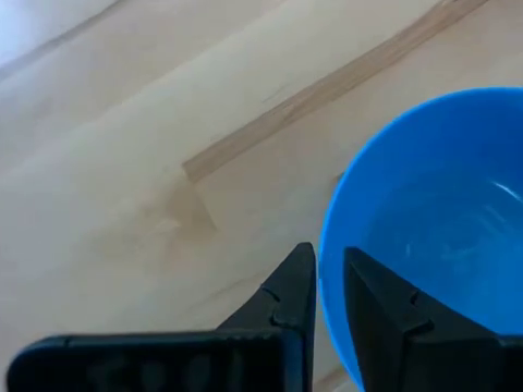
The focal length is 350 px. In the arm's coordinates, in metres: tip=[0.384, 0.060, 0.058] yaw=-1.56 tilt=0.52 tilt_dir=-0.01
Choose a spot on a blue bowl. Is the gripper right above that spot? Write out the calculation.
Blue bowl: at (488, 199)
Going straight down, the gripper lands at: (321, 260)
Error right in the image ~ 0.073 m
Error up in the image ~ 0.026 m
Image right, in the arm's axes = (cos(yaw), sin(yaw)) = (cos(-1.56), sin(-1.56)) = (0.011, -1.000)
Image up, in the arm's axes = (-sin(yaw), cos(yaw)) = (1.000, 0.011)
Move = error right * image right + error up * image up = 0.073 * (0.011, -1.000) + 0.026 * (1.000, 0.011) = (0.027, -0.073) m
Target = tip + move = (0.384, 0.060) + (0.027, -0.073) = (0.411, -0.013) m
Length of the move = sqrt(0.027**2 + (-0.073)**2) = 0.078 m
Lined up (within 0.02 m)? 0.078 >= 0.02, so no
